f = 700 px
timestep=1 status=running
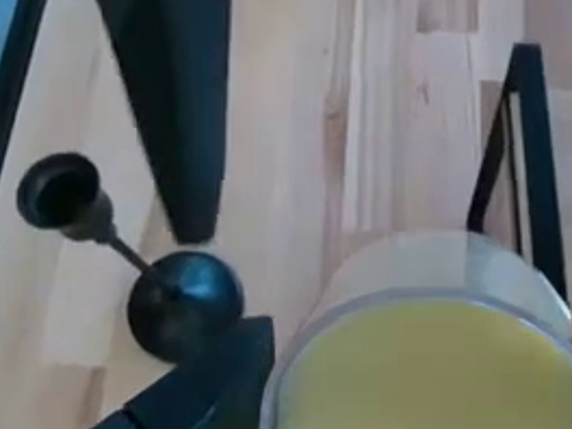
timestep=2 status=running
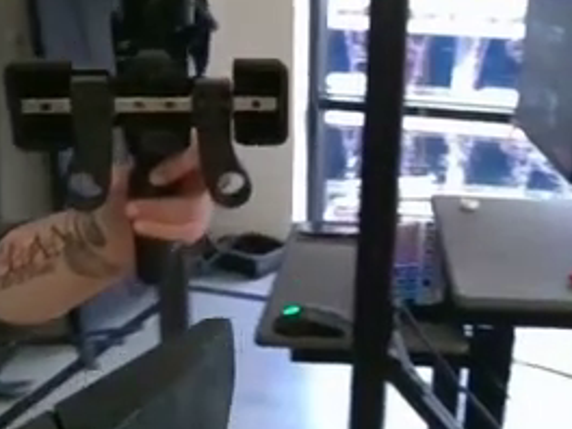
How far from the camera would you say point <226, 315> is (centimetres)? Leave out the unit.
339.3

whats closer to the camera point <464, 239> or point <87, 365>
point <464, 239>

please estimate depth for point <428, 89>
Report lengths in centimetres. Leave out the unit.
382.1

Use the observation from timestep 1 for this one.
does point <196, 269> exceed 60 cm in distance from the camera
no

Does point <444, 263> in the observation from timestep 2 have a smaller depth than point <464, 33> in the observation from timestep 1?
no

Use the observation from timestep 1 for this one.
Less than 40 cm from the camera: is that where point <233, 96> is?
no

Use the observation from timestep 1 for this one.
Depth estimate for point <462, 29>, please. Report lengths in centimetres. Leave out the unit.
48.3

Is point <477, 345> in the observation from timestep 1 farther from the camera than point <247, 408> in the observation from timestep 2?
no

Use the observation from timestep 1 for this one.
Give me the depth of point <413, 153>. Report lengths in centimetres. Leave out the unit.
45.2

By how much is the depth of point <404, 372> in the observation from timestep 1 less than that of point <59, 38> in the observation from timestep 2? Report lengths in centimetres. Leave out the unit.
272.9

